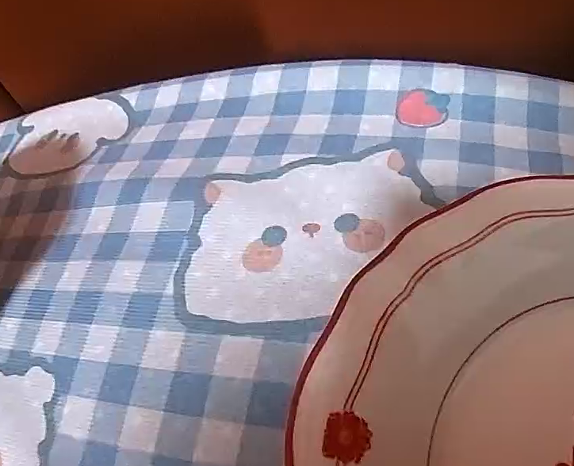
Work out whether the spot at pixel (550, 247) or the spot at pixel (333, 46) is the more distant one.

The spot at pixel (333, 46)

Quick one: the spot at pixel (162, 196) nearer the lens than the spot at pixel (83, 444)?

No

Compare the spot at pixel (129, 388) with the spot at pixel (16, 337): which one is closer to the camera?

The spot at pixel (129, 388)

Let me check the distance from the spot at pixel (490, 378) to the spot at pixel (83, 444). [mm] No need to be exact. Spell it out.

One hundred thirty-six millimetres

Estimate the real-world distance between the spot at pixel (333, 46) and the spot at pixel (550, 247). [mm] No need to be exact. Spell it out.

One hundred sixty-four millimetres

